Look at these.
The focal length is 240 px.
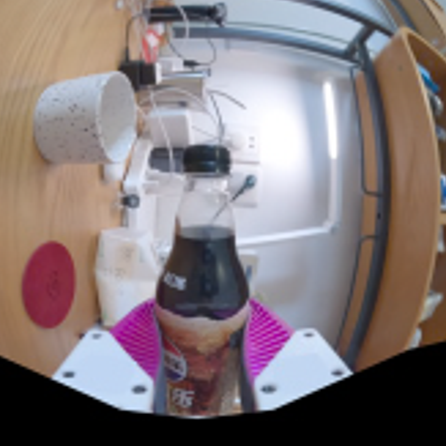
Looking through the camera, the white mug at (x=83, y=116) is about 13.6 cm away.
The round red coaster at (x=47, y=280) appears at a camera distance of 17.9 cm.
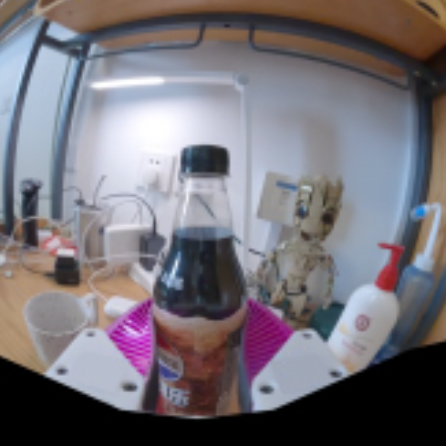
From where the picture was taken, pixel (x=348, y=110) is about 40.2 cm away.
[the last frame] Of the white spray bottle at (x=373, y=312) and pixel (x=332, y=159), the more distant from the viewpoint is pixel (x=332, y=159).
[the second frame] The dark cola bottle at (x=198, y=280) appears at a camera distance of 10.1 cm.
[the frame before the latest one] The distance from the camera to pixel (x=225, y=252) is 10.5 cm.
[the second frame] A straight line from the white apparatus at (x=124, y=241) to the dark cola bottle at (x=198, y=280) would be 36.6 cm long.
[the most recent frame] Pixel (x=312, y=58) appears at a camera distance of 29.3 cm.
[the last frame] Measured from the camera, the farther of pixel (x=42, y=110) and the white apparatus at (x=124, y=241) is pixel (x=42, y=110).
